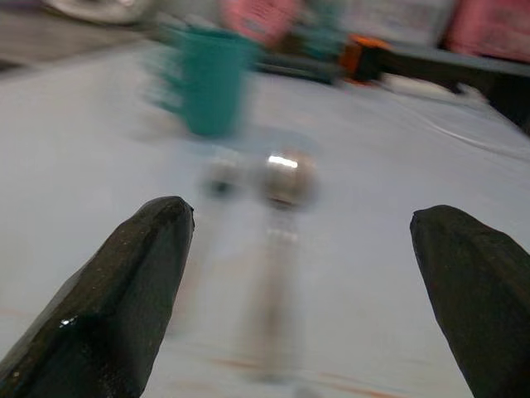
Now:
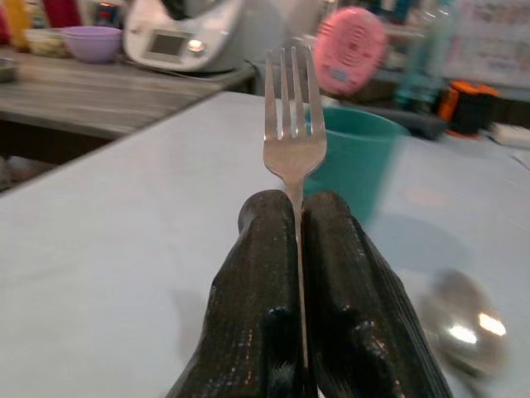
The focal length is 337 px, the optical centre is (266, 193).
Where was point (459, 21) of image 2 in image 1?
out of view
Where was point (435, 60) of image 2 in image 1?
[340, 16]
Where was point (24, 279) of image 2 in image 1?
out of view
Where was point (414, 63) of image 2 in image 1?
[322, 18]
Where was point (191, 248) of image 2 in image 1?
[89, 140]
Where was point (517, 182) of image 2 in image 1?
[388, 115]
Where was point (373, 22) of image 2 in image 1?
out of view
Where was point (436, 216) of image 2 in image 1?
[309, 131]
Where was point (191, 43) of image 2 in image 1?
out of view
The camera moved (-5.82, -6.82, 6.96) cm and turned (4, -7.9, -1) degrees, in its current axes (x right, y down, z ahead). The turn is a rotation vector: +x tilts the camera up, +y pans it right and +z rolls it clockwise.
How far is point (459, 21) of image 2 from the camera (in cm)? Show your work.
Match in image 1: out of view, so can't triangulate
Depth by eye ~ 58.7 cm
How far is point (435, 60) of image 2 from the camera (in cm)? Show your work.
Match in image 1: (340, 16)
Lens distortion: small
Corrected for the turn = (340, 16) rotated by (-4, 7.9, 1) degrees = (390, 40)
Disparity in x = 390 - 435 = -45 px
Pixels from centre = 390 - 266 = 124 px
Depth = (focal length * move right - pixels from centre * move ahead) / disparity = (337 * (-5.82) - 124 * 6.96) / (-45) = (-1961.34 - 863.04) / (-45) = -2824.38 / (-45) = 62.8 cm
